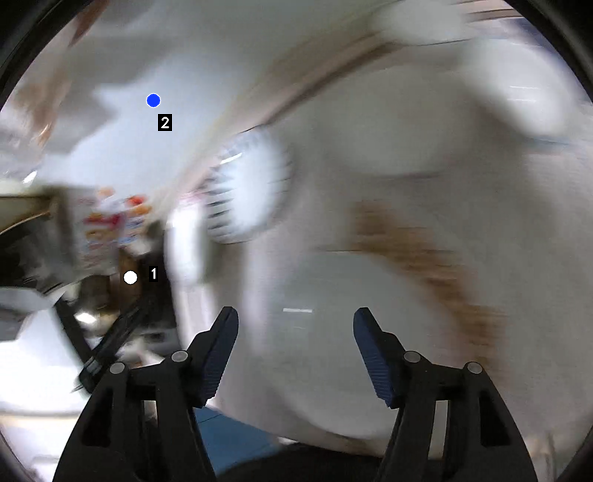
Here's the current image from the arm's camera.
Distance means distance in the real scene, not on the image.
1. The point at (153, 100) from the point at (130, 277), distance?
16.4 inches
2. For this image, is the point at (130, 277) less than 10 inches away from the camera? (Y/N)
N
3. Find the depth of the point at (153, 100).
9.4 inches
